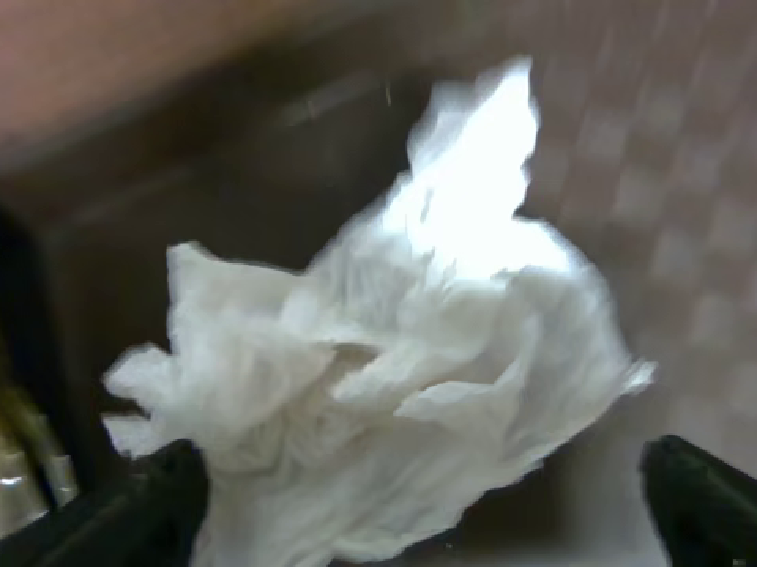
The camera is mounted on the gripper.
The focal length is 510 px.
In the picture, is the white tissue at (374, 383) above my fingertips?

yes

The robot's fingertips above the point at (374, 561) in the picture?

yes

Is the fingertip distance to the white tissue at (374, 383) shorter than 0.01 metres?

no

